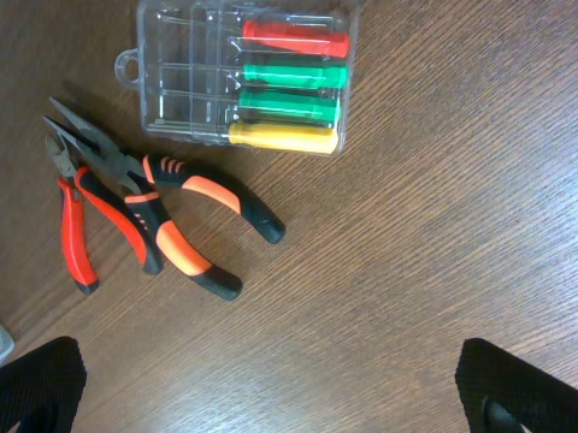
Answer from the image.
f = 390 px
[request] gripper to the pliers at (147, 172): go left or go right?
[reply] Left
[request] What depth does the camera see the pliers at (147, 172) at?
[reply] 0.228 m
